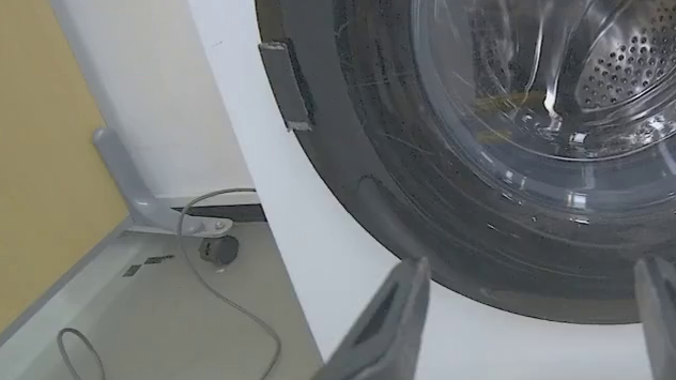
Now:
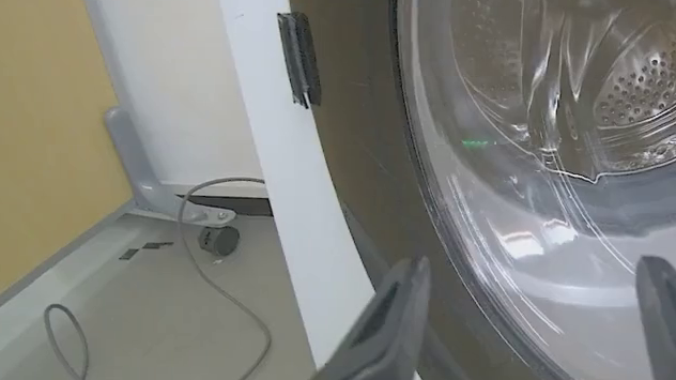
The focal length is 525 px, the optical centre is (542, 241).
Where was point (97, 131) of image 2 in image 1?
[87, 152]
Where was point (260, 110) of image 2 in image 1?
[248, 132]
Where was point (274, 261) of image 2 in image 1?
[274, 266]
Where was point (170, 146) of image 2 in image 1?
[161, 160]
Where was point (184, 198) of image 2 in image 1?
[181, 211]
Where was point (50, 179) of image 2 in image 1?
[47, 205]
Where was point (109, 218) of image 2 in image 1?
[109, 238]
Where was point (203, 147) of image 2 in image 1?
[194, 159]
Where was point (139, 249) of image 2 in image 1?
[141, 265]
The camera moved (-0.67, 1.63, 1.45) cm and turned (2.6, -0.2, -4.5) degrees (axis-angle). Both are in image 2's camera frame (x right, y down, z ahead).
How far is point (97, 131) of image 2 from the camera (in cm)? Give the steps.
Match in image 1: (87, 152)
Lens distortion: too large to triangulate
Depth by eye: about 88.2 cm
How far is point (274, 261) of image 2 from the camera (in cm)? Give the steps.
Match in image 1: (274, 266)
Lens distortion: small
Without the rotation = (274, 266) rotated by (-2.6, 0.2, 4.5) degrees = (274, 269)
Disparity in y = 269 - 261 = 8 px, too small to triangulate
Depth by eye: about 95.1 cm
